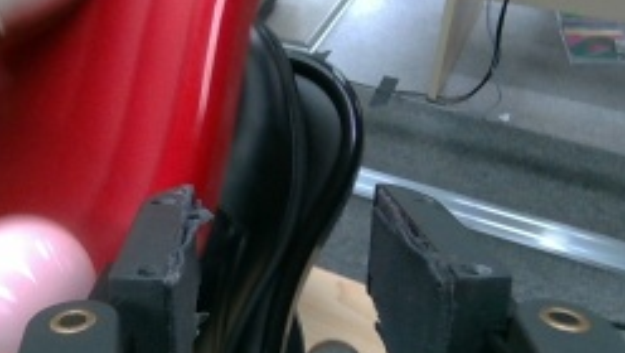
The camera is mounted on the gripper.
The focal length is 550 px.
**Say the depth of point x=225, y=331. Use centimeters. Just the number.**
28.3

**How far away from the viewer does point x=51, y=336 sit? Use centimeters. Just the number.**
6.3

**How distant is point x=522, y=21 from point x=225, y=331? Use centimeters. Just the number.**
187.6

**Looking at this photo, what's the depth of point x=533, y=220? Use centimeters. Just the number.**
137.0

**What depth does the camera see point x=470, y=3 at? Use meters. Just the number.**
1.704

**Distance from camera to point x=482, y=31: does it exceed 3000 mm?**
No

